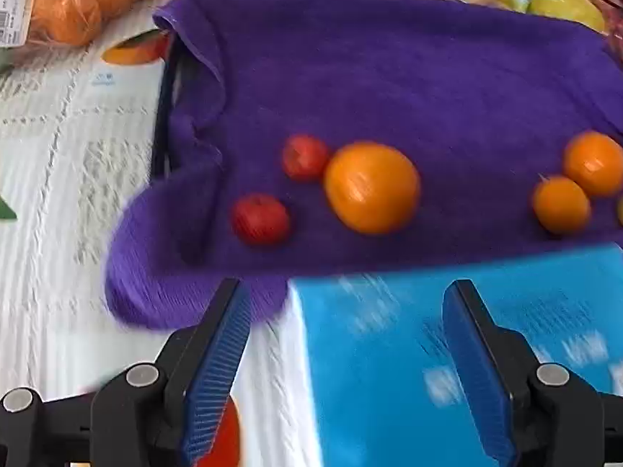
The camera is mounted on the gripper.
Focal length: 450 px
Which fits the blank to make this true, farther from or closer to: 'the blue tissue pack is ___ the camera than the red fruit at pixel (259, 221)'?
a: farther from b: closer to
b

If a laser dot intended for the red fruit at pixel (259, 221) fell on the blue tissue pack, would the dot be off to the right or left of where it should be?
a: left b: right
b

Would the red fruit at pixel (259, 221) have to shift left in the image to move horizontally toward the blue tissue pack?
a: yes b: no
b

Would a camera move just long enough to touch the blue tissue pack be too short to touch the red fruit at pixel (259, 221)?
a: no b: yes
b

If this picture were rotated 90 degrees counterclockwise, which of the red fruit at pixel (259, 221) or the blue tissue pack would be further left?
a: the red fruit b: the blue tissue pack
a

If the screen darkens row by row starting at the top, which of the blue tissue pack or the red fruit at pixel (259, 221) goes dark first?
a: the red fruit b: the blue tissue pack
a

